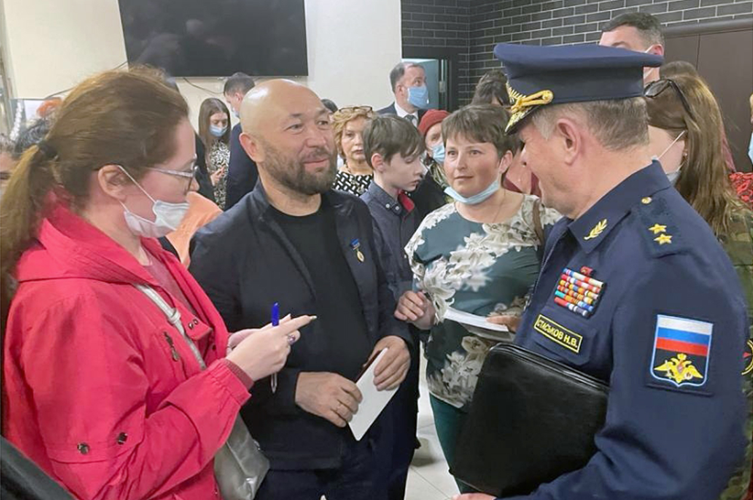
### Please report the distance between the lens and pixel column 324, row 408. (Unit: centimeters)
138.9 centimeters.

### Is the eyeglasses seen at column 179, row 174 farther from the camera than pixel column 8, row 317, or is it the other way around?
The eyeglasses seen at column 179, row 174.

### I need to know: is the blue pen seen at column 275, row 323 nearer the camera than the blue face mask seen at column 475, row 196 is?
Yes.

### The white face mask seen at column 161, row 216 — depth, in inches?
45.3 inches.

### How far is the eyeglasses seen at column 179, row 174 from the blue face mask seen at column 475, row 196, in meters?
0.706 meters.

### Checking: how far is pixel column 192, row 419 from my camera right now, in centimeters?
105.4 centimeters.

